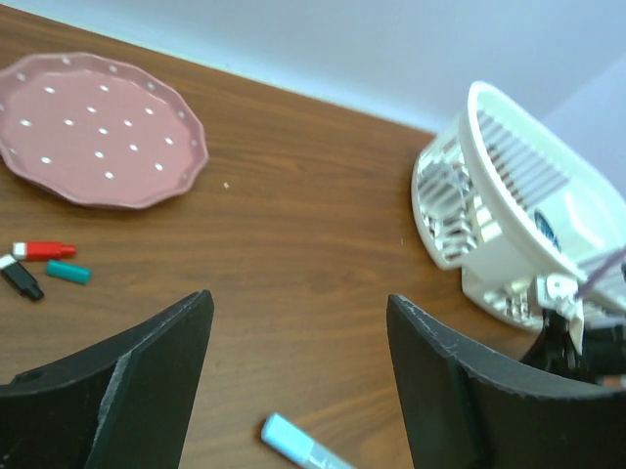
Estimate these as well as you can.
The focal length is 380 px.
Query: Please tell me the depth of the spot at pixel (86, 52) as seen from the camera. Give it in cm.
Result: That's 44 cm.
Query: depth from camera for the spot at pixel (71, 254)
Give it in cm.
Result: It's about 32 cm away.
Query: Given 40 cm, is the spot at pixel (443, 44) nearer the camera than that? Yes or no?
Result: No.
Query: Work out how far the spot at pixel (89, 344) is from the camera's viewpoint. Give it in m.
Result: Roughly 0.30 m from the viewpoint.
